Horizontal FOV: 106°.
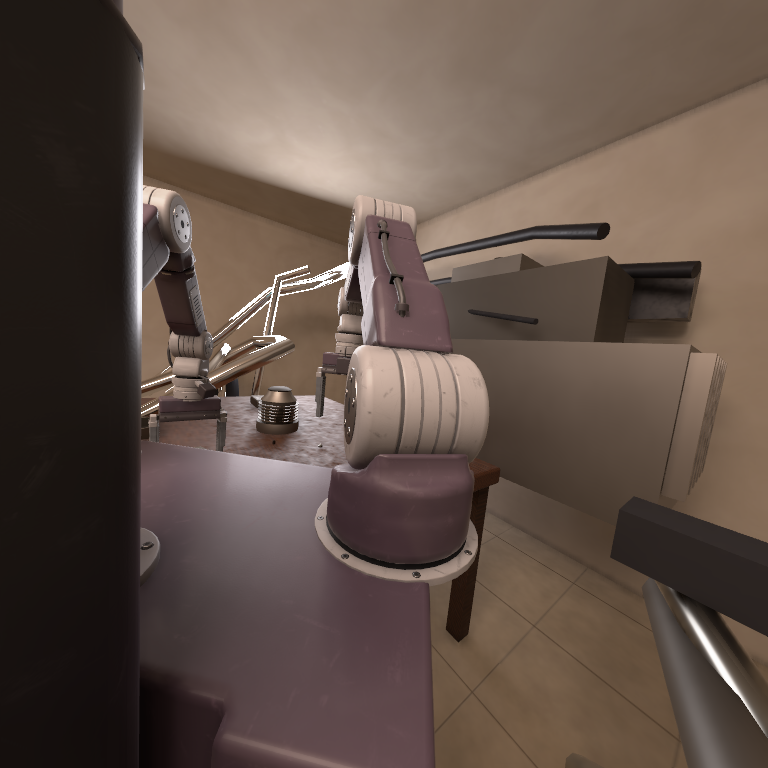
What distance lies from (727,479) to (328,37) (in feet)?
8.926

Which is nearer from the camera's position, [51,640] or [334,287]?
[51,640]

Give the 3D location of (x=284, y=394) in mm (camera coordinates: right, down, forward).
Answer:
(-463, 49, 1332)

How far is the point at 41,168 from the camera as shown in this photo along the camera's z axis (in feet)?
0.192

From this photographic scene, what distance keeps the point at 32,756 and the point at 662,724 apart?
1793 mm

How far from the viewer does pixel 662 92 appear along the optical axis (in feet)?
4.507

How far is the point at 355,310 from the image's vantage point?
0.638m

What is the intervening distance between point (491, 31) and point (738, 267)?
1514 millimetres

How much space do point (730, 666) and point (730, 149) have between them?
211.1 cm

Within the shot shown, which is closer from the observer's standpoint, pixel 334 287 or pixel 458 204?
pixel 458 204

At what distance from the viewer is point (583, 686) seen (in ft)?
3.609

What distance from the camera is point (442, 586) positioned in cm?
151.8

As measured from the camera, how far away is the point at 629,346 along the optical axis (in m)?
0.906

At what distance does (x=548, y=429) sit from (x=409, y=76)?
1796 mm

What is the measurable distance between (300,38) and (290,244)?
2230 mm

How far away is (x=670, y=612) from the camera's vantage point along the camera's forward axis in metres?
0.510

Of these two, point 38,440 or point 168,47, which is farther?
point 168,47

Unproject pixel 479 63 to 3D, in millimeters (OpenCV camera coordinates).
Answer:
(441, -1480, 1322)

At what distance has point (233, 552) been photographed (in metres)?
0.205

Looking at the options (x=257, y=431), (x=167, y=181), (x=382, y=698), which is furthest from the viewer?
(x=167, y=181)

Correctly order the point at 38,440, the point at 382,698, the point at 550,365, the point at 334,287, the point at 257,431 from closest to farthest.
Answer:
the point at 38,440 → the point at 382,698 → the point at 550,365 → the point at 257,431 → the point at 334,287

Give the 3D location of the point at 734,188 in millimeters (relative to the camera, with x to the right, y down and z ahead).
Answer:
(1633, -911, 1334)

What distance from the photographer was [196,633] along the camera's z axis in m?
0.147
